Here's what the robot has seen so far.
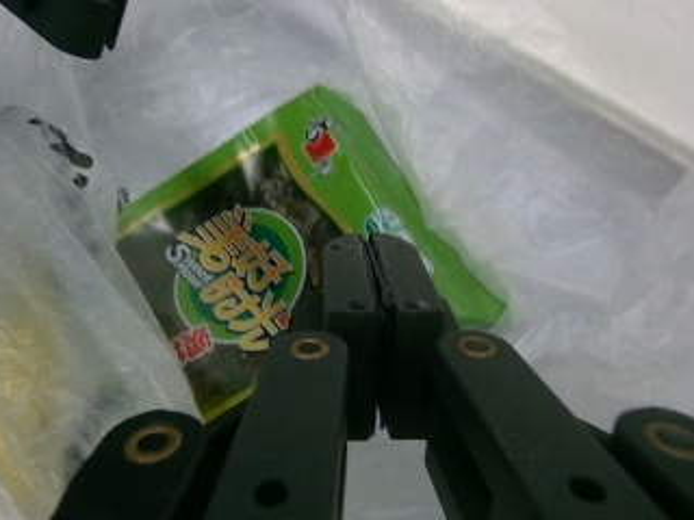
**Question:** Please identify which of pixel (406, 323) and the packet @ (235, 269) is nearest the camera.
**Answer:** pixel (406, 323)

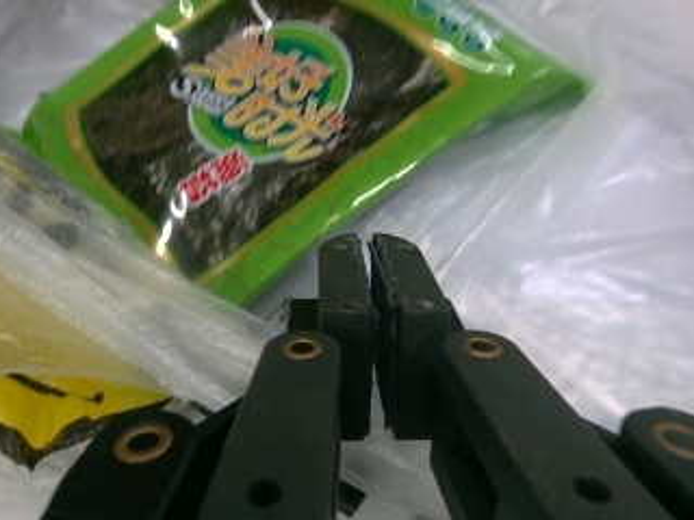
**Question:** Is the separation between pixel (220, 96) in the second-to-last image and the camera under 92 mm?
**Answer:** no

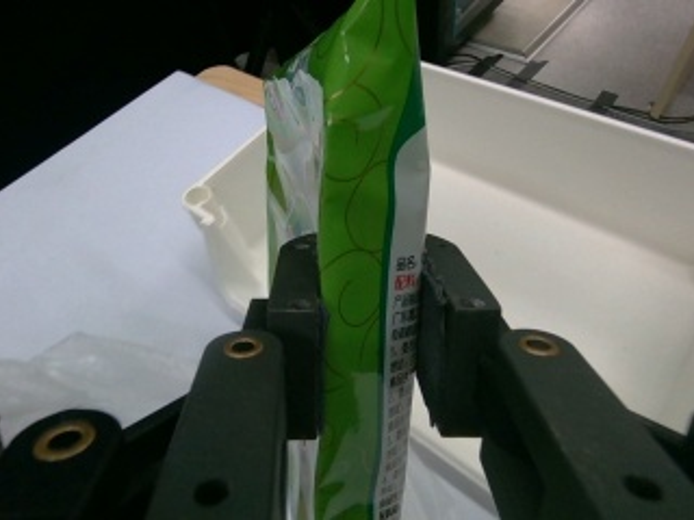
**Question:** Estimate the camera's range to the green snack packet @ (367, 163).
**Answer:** 75 mm

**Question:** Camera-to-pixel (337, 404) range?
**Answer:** 89 mm

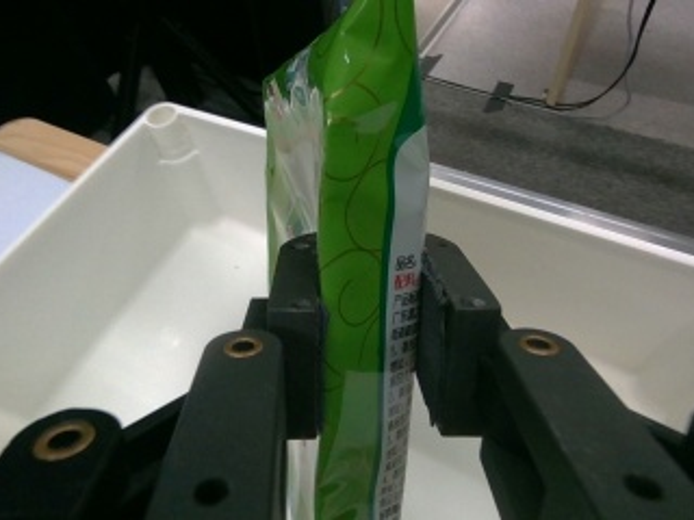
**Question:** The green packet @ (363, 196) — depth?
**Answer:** 77 mm

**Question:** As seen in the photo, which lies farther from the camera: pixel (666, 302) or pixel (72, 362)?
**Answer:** pixel (72, 362)

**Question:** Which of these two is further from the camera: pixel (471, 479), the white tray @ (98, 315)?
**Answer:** the white tray @ (98, 315)

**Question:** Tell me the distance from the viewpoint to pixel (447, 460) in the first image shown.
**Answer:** 72 mm

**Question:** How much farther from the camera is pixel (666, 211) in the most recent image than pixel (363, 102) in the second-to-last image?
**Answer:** 1001 mm

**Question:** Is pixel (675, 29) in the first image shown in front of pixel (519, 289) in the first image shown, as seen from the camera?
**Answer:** no

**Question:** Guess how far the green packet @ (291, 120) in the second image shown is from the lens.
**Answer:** 134 mm

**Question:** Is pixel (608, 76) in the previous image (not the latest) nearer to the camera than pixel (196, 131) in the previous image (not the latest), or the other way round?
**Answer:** pixel (196, 131) in the previous image (not the latest)

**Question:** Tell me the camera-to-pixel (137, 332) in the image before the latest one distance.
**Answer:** 336 mm

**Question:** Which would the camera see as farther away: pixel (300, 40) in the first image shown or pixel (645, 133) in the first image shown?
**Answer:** pixel (300, 40) in the first image shown

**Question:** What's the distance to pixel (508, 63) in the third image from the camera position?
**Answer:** 1554 mm

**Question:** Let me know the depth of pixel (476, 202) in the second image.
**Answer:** 132 mm

